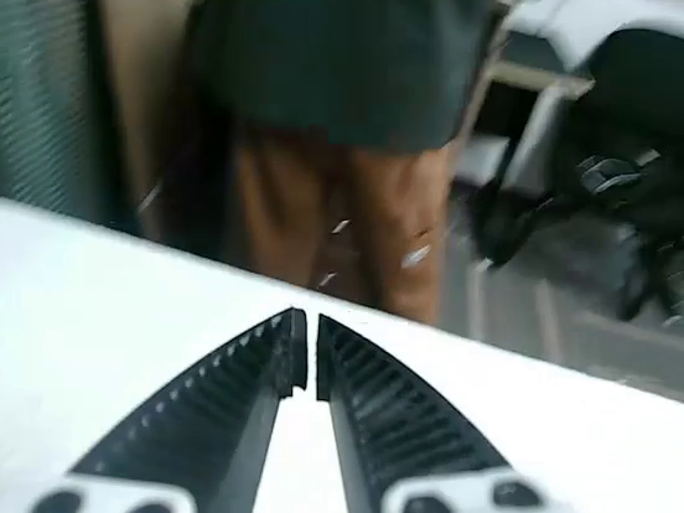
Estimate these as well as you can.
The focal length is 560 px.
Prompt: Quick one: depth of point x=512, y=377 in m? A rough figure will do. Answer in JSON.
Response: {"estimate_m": 0.5}

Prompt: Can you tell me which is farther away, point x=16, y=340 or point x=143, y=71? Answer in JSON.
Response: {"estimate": "point x=143, y=71"}

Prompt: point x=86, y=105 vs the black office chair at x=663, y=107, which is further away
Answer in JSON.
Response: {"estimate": "black office chair at x=663, y=107"}

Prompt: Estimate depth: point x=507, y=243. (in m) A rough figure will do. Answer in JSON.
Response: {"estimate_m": 2.0}

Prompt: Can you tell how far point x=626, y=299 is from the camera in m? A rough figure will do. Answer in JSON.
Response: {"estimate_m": 1.9}

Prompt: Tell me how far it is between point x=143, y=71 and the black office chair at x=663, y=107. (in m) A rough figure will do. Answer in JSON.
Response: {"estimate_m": 1.5}

